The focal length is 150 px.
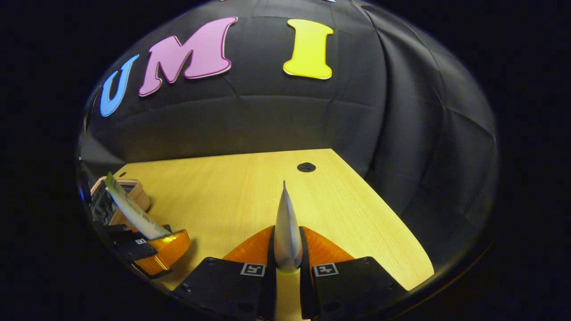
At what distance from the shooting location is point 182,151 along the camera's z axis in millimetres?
447

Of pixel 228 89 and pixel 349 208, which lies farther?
pixel 228 89

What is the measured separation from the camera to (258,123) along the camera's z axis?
0.436 meters

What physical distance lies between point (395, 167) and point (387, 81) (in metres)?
0.429

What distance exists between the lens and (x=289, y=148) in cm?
51.7

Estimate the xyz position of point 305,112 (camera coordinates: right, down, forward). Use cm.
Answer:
(6.4, -19.5, 43.9)

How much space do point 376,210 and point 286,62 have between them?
0.502m

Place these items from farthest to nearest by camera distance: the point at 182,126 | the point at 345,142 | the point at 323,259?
1. the point at 345,142
2. the point at 182,126
3. the point at 323,259

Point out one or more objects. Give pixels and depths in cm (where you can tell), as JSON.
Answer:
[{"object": "light wooden table", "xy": [250, 192], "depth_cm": 31.2}, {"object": "suitcase", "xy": [134, 195]}, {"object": "slim white tube", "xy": [285, 227]}]

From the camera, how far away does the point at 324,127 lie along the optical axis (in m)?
0.483

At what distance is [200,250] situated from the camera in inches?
6.29

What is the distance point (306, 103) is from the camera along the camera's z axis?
419 mm

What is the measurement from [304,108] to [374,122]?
1.055 feet

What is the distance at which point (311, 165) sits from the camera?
42.4 cm

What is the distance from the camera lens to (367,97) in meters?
0.431

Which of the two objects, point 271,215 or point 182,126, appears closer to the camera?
point 271,215

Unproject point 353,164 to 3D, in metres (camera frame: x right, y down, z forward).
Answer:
(0.309, 0.000, 0.597)

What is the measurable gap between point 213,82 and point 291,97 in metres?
0.254
